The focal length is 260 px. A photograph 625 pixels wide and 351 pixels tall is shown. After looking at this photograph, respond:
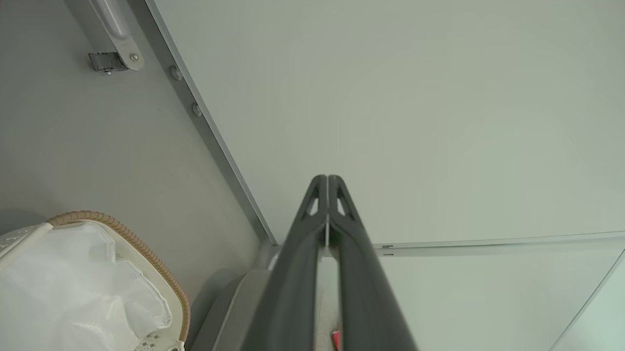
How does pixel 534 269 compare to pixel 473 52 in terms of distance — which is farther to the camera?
pixel 534 269

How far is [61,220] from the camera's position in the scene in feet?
0.94

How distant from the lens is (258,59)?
548mm

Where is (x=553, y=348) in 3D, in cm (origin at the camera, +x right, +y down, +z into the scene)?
(109.1, 79.2, 106.6)

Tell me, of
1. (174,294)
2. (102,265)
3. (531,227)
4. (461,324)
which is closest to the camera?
(102,265)

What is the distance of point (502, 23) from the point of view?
0.42m

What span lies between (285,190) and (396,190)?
0.32m

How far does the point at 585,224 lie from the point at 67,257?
114.6cm

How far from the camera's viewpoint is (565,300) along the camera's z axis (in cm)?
87.7

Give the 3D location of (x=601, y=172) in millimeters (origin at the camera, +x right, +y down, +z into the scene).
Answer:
(696, -6, 557)

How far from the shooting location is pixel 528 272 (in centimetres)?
81.6

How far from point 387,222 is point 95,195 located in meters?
0.72

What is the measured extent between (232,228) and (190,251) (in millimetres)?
184

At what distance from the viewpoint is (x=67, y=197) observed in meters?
0.41

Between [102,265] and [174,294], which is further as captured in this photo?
[174,294]

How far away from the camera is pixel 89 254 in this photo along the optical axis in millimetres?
349

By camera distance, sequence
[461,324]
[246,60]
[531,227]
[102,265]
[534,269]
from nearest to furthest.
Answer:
[102,265], [246,60], [531,227], [534,269], [461,324]

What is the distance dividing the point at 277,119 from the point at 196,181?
11.17 inches

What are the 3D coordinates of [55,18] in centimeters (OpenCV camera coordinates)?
(-43.5, -26.5, 40.1)

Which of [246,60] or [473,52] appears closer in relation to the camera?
[473,52]

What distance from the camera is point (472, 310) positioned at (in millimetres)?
1000

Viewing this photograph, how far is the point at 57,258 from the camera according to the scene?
1.068 feet

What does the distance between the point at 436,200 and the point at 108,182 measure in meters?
0.77
